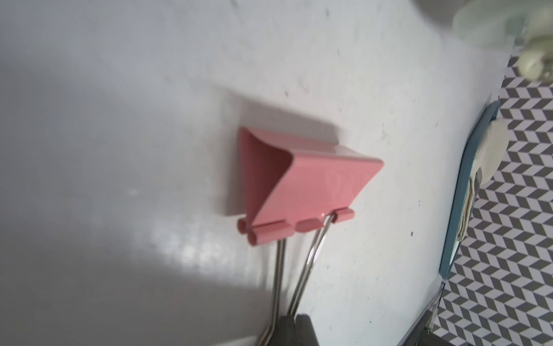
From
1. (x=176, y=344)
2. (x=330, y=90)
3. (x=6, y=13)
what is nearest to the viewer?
(x=6, y=13)

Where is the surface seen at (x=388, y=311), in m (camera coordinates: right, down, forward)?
(0.117, 0.136, 0.237)

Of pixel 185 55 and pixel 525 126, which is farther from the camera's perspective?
pixel 525 126

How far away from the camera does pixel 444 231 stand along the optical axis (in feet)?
1.29

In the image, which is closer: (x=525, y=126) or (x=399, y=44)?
(x=399, y=44)

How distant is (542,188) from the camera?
544 millimetres

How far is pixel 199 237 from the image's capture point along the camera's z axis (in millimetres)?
60

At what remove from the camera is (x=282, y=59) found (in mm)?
64

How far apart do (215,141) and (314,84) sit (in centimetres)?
3.7

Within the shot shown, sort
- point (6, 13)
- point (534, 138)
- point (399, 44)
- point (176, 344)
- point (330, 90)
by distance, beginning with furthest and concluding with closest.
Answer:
1. point (534, 138)
2. point (399, 44)
3. point (330, 90)
4. point (176, 344)
5. point (6, 13)

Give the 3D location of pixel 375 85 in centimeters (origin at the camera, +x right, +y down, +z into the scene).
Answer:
(4.3, -3.5, 10.3)

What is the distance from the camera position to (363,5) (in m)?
0.08

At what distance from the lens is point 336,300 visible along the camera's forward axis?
13.2 cm

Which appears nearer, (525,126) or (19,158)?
(19,158)

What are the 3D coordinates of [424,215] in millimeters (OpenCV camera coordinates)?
(163, 44, 256)

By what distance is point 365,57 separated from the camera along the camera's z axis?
92 millimetres

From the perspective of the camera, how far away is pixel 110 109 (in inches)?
1.65

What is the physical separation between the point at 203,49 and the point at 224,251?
48mm

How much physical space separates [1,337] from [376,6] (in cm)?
12.8

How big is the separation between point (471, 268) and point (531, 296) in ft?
0.40

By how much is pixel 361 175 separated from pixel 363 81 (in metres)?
0.04

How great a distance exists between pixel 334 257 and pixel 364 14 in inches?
3.89

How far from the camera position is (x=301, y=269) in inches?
3.91
